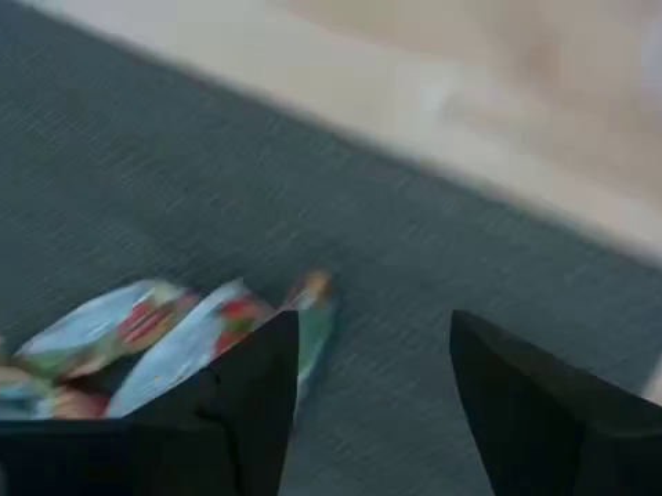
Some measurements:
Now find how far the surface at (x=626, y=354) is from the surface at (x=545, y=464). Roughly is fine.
0.16 m

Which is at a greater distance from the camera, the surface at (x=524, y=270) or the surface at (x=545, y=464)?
The surface at (x=524, y=270)

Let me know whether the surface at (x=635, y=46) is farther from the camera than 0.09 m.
Yep

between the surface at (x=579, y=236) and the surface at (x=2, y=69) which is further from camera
The surface at (x=2, y=69)

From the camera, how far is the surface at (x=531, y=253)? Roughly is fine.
0.20 m

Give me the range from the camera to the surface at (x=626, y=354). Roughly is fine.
0.19 m

